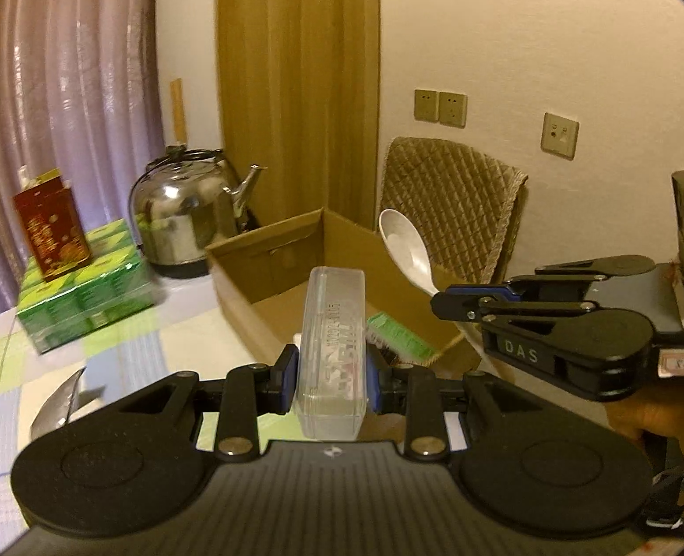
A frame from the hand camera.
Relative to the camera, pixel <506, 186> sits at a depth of six hundred thirty-seven millimetres.
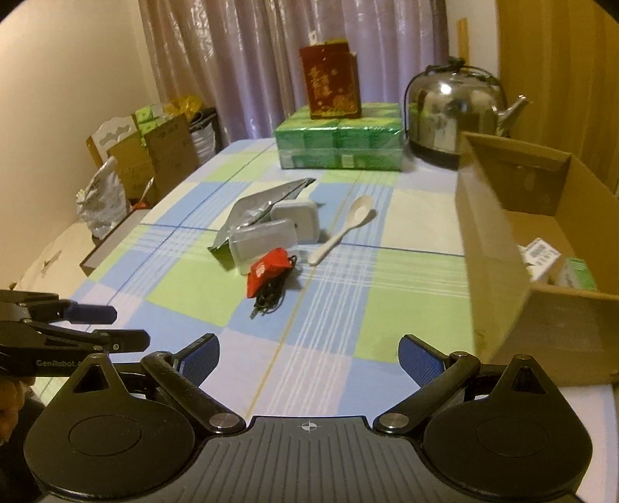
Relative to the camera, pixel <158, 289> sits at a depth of three hundred sixty-eight millimetres.
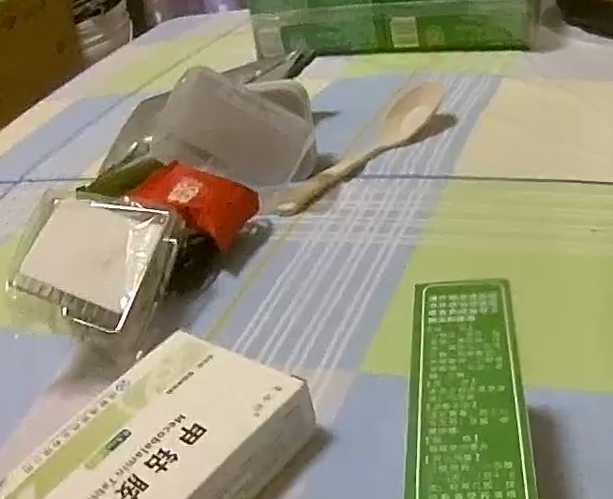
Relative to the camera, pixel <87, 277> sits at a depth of two hundred ninety-eight millimetres.
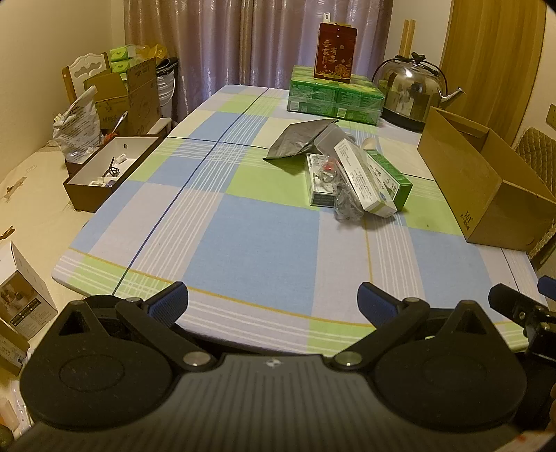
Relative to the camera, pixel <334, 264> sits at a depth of three hundred thirteen millimetres.
